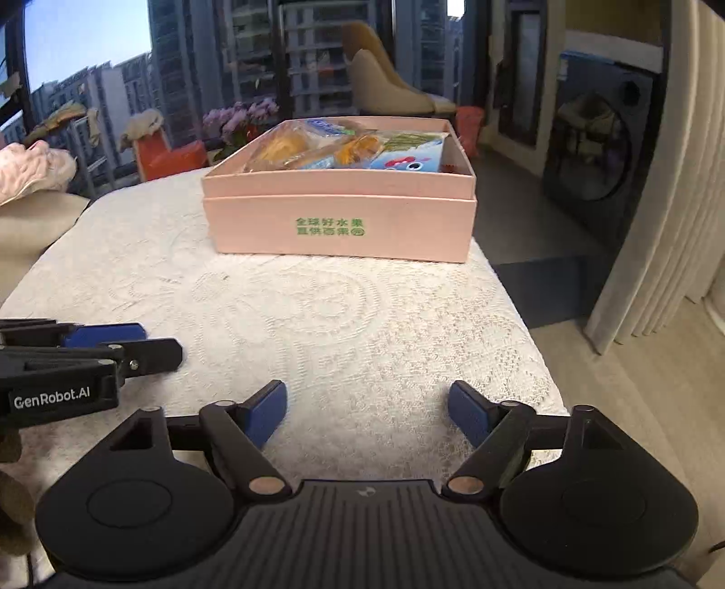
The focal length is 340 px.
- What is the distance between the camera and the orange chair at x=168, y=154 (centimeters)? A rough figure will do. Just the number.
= 149
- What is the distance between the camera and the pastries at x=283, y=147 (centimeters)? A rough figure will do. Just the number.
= 27
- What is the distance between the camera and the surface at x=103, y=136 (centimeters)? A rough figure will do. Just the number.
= 147
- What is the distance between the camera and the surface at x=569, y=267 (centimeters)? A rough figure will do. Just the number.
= 108
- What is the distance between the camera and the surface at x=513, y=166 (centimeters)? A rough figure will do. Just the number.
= 180
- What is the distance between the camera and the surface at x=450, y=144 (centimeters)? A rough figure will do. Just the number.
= 29
